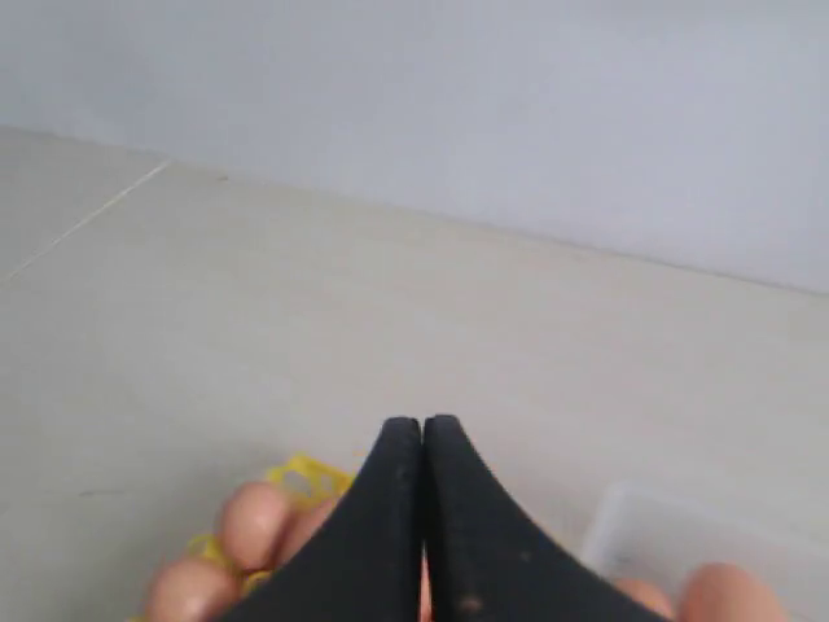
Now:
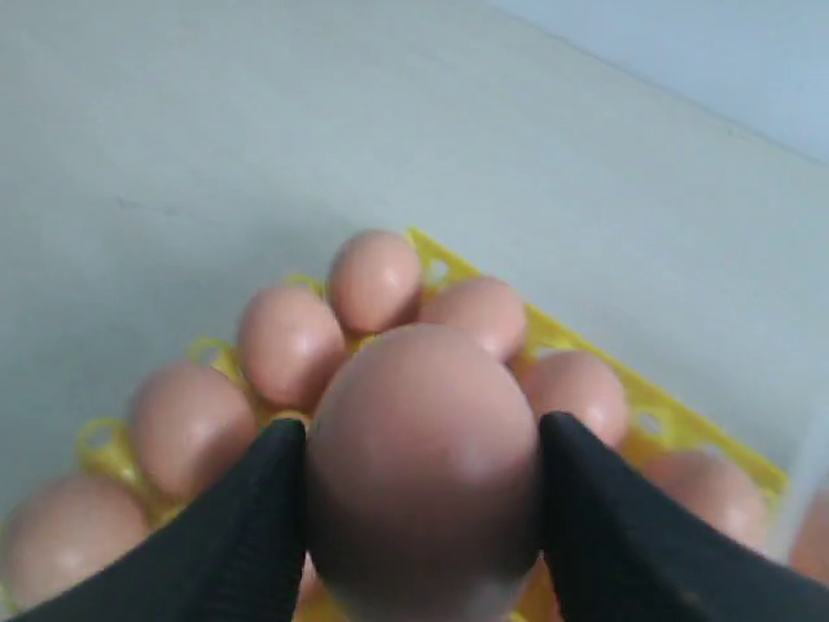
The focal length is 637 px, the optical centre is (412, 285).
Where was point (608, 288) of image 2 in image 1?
[476, 444]
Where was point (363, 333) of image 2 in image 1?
[255, 571]
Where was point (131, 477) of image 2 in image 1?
out of view
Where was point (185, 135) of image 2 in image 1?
[126, 408]
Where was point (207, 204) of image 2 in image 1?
[148, 468]
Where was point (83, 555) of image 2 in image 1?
out of view
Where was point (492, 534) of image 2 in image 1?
out of view
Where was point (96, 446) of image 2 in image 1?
out of view
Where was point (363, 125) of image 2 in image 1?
[267, 350]
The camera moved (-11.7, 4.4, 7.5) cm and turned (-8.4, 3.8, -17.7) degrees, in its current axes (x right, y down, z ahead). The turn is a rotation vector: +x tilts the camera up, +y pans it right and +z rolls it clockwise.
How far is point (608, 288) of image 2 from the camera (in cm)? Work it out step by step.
In image 1: (476, 444)
Lens distortion: small
With the camera's turn undone = (476, 444) rotated by (8.4, -3.8, 17.7) degrees = (397, 354)
Shift in x = 397 - 608 = -211 px
Pixels from centre = 397 - 412 = -15 px
Depth = (focal length * move right - pixels from centre * move ahead) / shift = (637 * (-11.7) - (-15) * 7.5) / (-211) = (-7452.9 - (-112.5)) / (-211) = -7340.4 / (-211) = 34.8 cm
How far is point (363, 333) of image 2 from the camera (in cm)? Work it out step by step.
In image 1: (255, 571)
Lens distortion: small
With the camera's turn undone = (255, 571) rotated by (8.4, -3.8, 17.7) degrees = (154, 407)
Shift in x = 154 - 363 = -209 px
Pixels from centre = 154 - 412 = -258 px
Depth = (focal length * move right - pixels from centre * move ahead) / shift = (637 * (-11.7) - (-258) * 7.5) / (-209) = (-7452.9 - (-1935)) / (-209) = -5517.9 / (-209) = 26.4 cm
